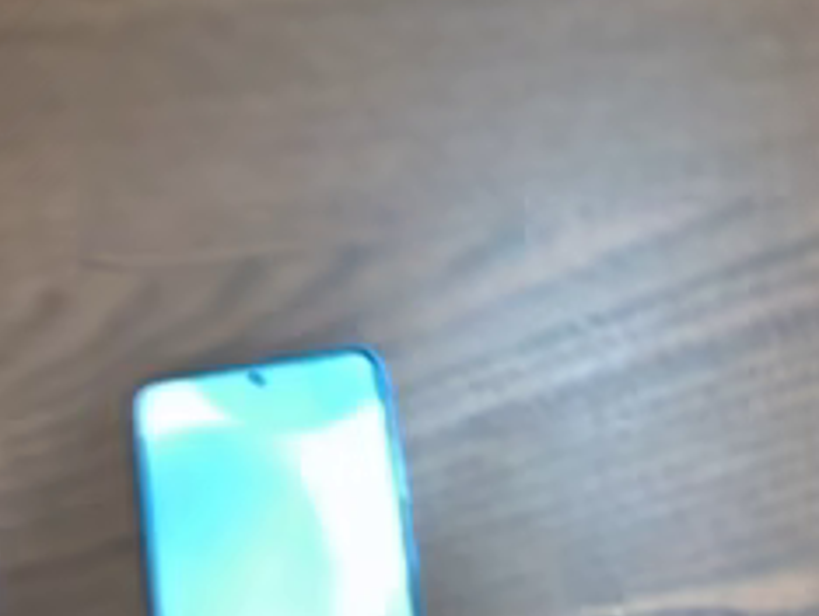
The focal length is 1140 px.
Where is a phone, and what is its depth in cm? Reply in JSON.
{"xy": [271, 481], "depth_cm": 33.6}
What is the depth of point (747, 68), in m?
0.41
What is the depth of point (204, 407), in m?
0.34
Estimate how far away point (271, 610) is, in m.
0.33
